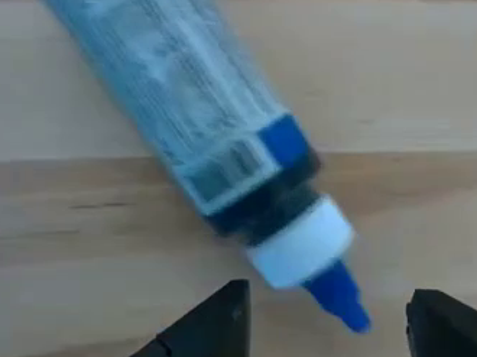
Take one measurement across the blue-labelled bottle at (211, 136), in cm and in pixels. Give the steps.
Actual size ≈ 3.3 cm
Edge pixels: (166, 168), (274, 92)
Size in pixels = √((274 − 166)² + (168 − 92)²) = 132 px
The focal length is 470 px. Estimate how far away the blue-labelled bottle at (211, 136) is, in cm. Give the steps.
Depth = focal length × actual size ÷ size in pixels = 470 × 3.3 ÷ 132 = 11.8 cm
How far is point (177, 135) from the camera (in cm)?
11.3
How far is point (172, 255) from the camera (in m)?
0.149
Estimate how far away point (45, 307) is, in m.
0.152
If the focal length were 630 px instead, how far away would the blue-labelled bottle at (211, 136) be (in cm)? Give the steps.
Depth = focal length × actual size ÷ size in pixels = 630 × 3.3 ÷ 132 = 15.8 cm
